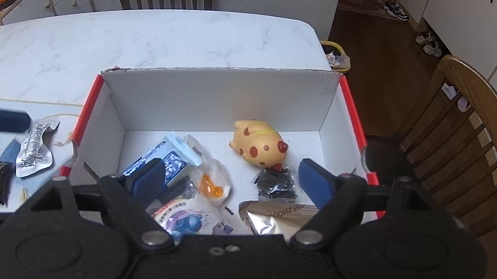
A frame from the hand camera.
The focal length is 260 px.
Would it be a mistake to describe the silver foil sachet at x=34, y=148 as being to the right of the yellow spotted toy pig at x=259, y=144 in this photo?
Answer:
Yes
If fog creeps into the image from the top edge, which of the silver foil sachet at x=34, y=148 or the gold foil pouch at x=274, y=216 is swallowed first?
Answer:
The silver foil sachet
If a crop box centered on the gold foil pouch at x=274, y=216 were slid until it was centered on the silver foil sachet at x=34, y=148, would it slide right or left?
Answer:
Left
